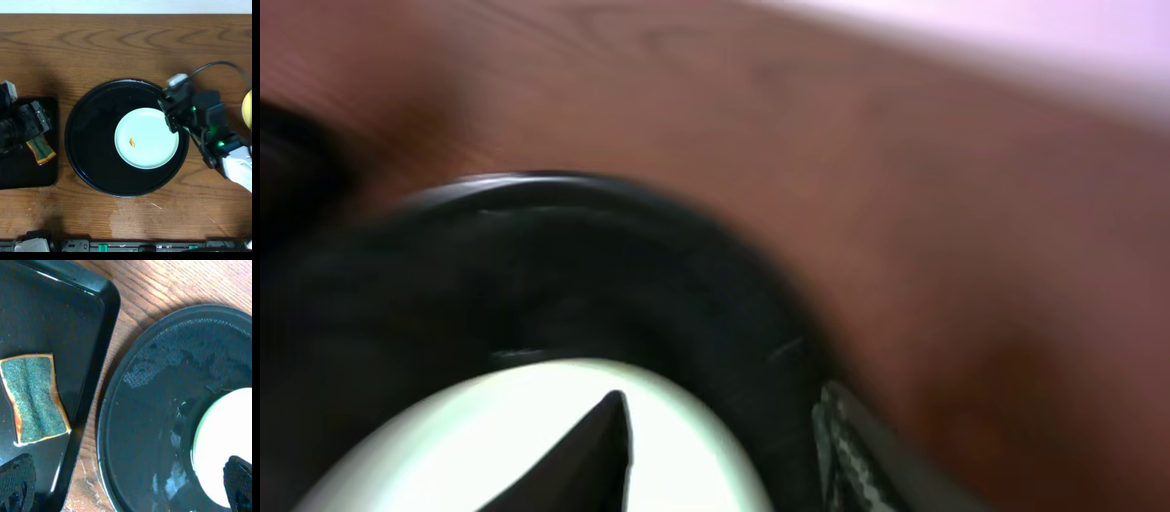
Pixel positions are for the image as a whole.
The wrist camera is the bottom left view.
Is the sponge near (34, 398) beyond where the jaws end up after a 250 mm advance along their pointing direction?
no
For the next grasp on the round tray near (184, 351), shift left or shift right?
Easy: right.
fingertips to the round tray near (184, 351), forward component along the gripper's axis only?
I'd say 245 mm.
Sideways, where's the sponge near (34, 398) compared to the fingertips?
100 mm left to line up with the sponge near (34, 398).
